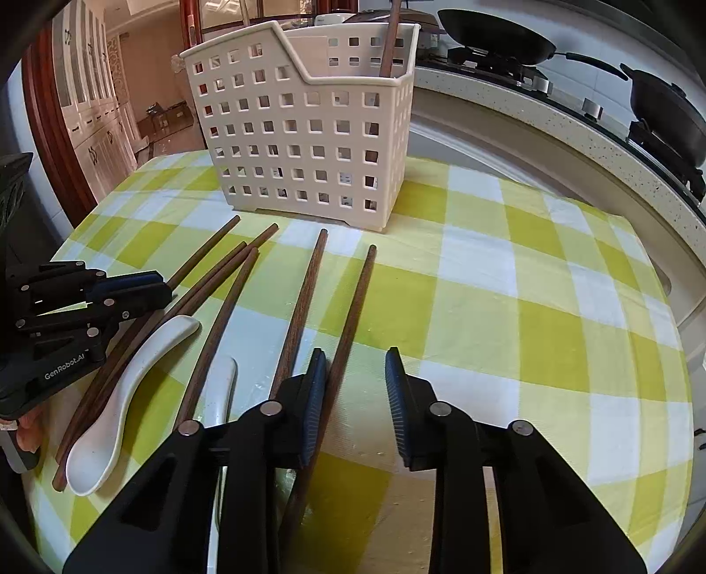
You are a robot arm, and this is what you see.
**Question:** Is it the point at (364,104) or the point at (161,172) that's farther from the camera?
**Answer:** the point at (161,172)

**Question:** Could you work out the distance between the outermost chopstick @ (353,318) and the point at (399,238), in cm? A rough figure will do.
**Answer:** 7 centimeters

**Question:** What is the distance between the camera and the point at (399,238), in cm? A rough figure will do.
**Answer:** 19 centimeters

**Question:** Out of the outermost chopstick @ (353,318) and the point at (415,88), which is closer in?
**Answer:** the outermost chopstick @ (353,318)

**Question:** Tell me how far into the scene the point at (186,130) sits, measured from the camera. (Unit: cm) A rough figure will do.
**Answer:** 314 centimeters

